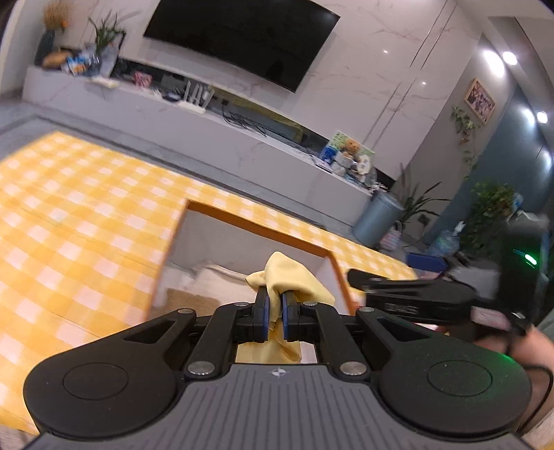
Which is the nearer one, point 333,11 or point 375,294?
point 375,294

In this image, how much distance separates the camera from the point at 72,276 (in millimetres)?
237

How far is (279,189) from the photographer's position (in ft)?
5.85

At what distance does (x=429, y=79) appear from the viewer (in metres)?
1.56

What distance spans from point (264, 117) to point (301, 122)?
0.27m

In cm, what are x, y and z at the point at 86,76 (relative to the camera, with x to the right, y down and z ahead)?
(-136.6, -109.2, 120.4)

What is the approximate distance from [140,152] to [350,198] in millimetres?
1484

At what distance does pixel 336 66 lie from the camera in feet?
5.03

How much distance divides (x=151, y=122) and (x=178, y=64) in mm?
475

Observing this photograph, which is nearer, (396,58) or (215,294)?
(215,294)

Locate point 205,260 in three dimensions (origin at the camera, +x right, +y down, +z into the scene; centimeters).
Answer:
(-9.7, 4.1, 33.7)

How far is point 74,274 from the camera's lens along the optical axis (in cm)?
24.1

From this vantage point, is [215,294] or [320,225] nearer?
[215,294]

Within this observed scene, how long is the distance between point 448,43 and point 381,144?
117.1 cm

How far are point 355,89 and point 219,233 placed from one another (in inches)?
70.42

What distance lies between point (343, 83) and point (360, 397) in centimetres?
195.4

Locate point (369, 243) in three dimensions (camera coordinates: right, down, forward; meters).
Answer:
(0.676, 0.095, 1.834)

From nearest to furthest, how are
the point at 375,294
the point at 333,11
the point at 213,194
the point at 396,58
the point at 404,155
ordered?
the point at 375,294 → the point at 213,194 → the point at 333,11 → the point at 396,58 → the point at 404,155

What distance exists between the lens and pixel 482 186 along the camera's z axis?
6.645 ft

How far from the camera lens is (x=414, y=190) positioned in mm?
2006

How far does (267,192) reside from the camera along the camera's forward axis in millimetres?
1745

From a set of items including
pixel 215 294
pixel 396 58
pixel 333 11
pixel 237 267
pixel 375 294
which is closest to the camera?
pixel 375 294

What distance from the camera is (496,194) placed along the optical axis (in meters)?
2.00
